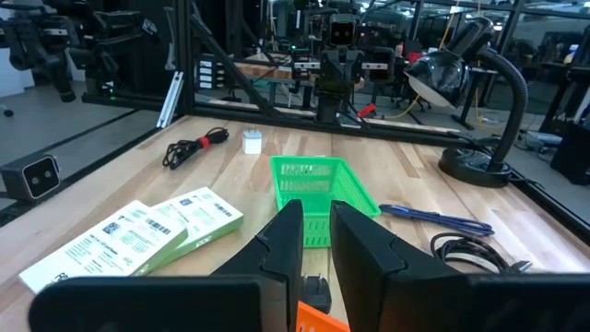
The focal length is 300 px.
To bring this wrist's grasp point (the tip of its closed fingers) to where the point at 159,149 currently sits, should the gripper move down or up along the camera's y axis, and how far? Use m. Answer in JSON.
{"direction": "up", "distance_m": 0.045}

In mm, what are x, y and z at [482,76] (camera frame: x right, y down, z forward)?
(2346, -1087, 3674)

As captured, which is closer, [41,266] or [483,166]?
[41,266]

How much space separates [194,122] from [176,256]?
47.4cm

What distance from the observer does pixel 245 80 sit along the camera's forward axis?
721mm

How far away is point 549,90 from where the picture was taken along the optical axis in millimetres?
3528

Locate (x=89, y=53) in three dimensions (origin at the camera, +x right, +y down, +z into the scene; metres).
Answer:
(-0.467, -0.252, 0.680)

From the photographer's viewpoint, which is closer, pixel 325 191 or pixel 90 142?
pixel 325 191

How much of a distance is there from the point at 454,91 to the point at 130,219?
22.04 inches

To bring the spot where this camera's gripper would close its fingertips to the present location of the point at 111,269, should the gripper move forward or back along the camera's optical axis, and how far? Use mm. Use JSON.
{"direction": "forward", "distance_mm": 151}

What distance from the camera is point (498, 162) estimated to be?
0.556 m

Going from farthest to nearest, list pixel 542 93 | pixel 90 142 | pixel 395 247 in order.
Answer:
pixel 542 93, pixel 90 142, pixel 395 247

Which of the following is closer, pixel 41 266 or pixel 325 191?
pixel 41 266

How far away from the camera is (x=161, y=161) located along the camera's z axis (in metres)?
0.510

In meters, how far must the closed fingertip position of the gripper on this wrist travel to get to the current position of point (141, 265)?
0.227

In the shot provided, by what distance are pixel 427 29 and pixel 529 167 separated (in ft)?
6.921

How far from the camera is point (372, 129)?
747 millimetres

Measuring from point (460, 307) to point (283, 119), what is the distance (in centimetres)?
72.2

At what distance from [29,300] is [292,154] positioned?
433 mm

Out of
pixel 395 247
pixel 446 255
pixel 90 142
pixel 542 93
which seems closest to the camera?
pixel 395 247

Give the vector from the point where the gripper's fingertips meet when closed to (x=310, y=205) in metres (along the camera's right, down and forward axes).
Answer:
(0.014, 0.041, 0.324)

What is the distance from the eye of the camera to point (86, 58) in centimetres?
69.0

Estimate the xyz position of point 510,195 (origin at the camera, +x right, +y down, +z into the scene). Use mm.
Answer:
(386, 56, 527)

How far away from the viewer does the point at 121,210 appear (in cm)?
31.9

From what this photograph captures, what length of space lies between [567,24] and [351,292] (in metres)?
4.971

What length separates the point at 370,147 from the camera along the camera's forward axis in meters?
0.681

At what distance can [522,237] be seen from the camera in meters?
0.411
